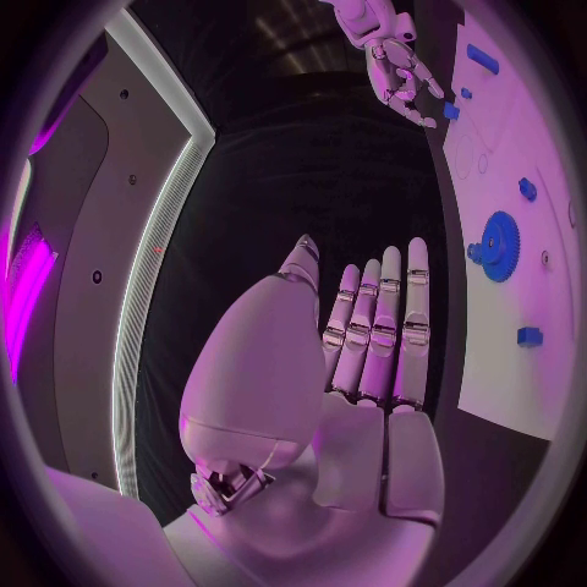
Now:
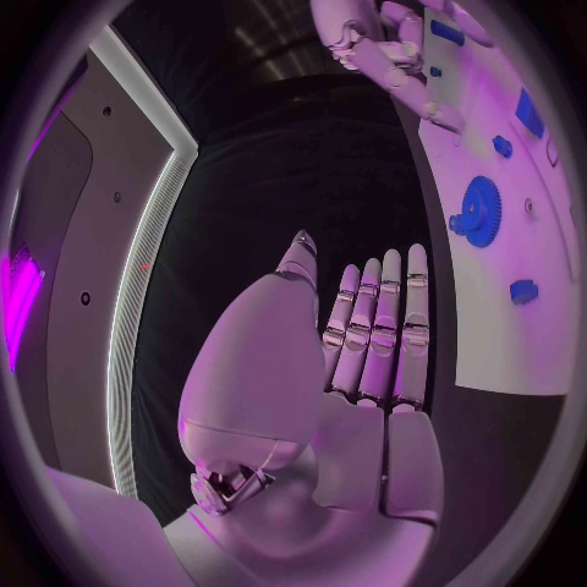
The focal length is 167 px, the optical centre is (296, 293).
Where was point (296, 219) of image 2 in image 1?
[310, 217]
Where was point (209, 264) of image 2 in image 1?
[222, 253]
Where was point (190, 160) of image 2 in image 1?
[207, 147]
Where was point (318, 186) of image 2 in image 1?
[335, 185]
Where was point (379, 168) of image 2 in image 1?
[397, 173]
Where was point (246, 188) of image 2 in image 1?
[262, 180]
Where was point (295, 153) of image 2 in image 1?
[313, 149]
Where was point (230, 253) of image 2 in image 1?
[244, 244]
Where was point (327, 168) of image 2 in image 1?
[345, 167]
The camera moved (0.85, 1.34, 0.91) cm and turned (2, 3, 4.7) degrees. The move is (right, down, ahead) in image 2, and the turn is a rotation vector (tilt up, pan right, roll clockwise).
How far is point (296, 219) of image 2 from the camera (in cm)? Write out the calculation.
Same point in image 1: (310, 217)
Lens distortion: too large to triangulate
Depth by eye: about 74.7 cm
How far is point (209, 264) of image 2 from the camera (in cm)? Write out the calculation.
Same point in image 1: (222, 253)
Lens distortion: too large to triangulate
Depth by eye: about 81.7 cm
